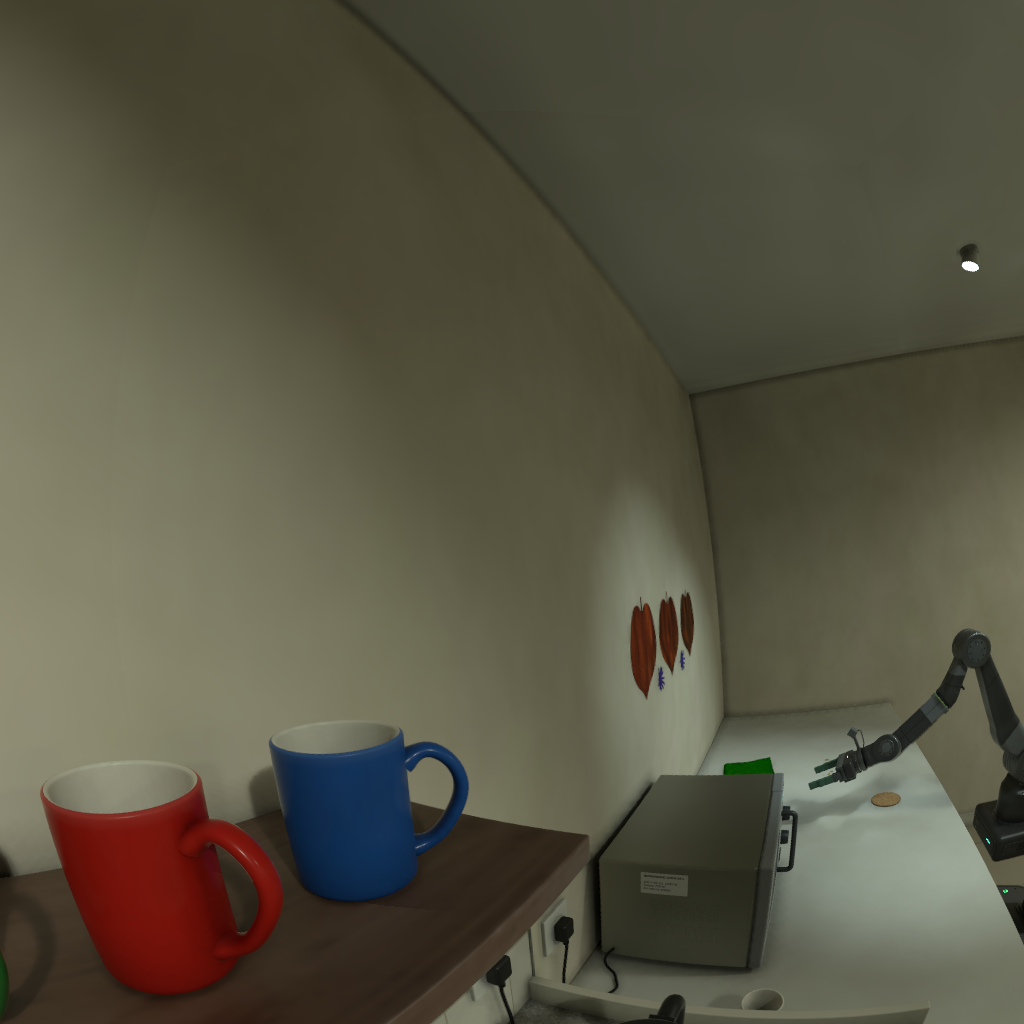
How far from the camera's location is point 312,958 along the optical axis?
0.162 metres

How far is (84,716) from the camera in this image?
0.759ft

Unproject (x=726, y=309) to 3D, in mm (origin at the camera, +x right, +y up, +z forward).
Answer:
(815, 769, 1718)

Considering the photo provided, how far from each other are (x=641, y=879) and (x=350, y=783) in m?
0.817

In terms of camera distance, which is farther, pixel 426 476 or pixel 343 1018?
pixel 426 476

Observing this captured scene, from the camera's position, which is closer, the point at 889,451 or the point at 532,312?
the point at 532,312

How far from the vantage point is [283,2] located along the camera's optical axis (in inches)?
16.02

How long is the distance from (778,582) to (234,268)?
2.575 metres

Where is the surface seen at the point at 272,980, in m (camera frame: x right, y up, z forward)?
(-0.106, -0.208, 0.140)

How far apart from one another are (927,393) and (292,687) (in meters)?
2.890

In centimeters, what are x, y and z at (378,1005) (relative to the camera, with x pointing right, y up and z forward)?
(-5.5, -20.3, 13.5)

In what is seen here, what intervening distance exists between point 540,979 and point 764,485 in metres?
2.383

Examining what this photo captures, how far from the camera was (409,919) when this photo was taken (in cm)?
20.4

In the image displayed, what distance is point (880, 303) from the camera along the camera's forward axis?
1.576m

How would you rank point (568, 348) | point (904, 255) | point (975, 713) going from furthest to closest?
point (975, 713) → point (904, 255) → point (568, 348)

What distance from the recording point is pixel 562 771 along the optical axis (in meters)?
0.776

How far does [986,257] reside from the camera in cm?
112.3

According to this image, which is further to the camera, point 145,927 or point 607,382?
point 607,382

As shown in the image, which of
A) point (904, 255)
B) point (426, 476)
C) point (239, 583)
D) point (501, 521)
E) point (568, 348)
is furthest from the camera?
point (904, 255)

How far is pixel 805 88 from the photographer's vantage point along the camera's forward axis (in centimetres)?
69.4

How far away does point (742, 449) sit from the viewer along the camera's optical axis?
2.468 metres

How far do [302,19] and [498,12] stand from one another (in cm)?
35.1

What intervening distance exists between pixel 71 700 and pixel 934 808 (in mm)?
1814
